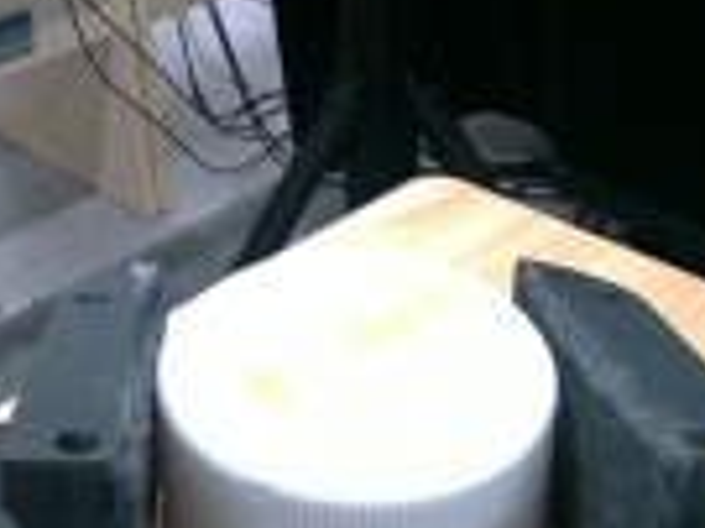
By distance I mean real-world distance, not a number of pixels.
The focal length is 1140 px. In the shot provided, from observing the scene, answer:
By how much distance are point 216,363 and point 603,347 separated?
29 mm

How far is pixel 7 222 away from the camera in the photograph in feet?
5.98

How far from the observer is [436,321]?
92 mm

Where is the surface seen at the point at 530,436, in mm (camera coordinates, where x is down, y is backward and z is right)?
(12, -82, 12)

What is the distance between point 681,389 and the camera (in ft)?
0.27

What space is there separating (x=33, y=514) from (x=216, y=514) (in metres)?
0.01

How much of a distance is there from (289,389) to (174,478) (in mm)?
11

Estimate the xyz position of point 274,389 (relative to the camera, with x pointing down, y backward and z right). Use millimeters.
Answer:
(9, -83, -6)

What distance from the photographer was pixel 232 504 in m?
0.08

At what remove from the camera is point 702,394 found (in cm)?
8.1

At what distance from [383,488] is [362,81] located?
4.998 ft

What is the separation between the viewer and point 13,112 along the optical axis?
2.00 meters

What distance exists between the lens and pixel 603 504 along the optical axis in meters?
0.08

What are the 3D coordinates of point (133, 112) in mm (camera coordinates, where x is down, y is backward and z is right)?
(-233, -1730, -342)

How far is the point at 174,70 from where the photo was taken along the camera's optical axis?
1822mm

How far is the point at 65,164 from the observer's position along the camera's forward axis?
1.95m

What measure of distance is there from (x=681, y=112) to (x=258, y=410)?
1505mm
